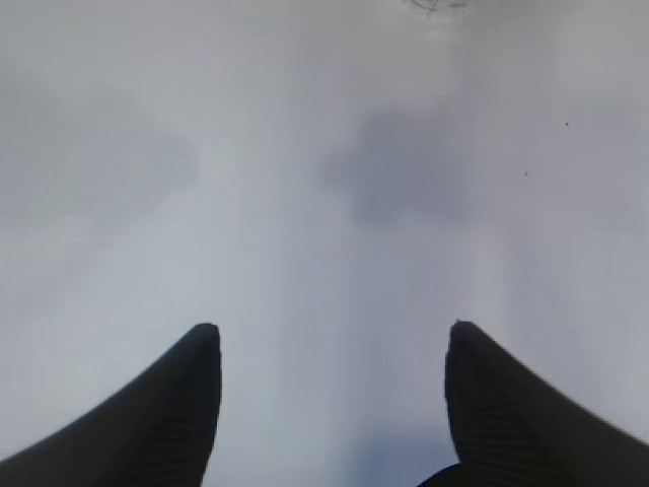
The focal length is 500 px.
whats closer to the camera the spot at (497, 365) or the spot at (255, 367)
the spot at (497, 365)

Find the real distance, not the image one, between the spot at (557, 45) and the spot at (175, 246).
approximately 10.1 inches

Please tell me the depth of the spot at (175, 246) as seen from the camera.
approximately 10.9 inches

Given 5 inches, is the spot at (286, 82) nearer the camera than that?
no

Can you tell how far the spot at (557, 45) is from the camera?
approximately 12.1 inches

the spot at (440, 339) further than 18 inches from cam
no

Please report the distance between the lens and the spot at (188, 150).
approximately 11.0 inches

